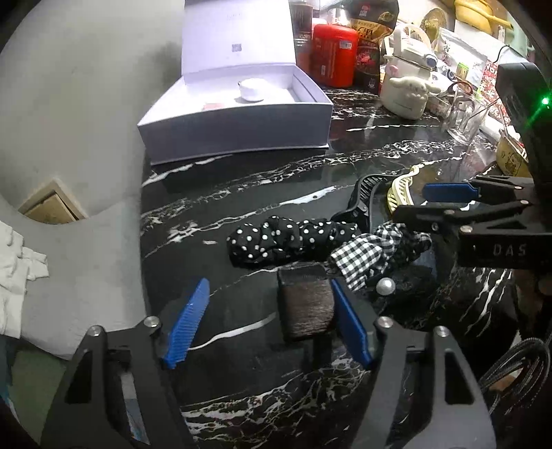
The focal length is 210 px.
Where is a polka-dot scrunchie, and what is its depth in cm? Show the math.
Pixel: (278, 240)
Opposite edges: (227, 240), (351, 239)
Apparent size = √((351 − 227)² + (240 − 239)²) = 124 px
Physical size ≈ 8.7 cm
Distance = focal length × physical size / apparent size = 210 × 8.7 / 124 = 14.7 cm
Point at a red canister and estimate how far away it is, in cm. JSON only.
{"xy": [334, 70], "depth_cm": 35.9}
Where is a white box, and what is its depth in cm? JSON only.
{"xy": [233, 41], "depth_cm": 29.6}
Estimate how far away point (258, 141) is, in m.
0.230
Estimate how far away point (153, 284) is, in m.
0.144
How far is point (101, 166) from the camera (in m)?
0.507
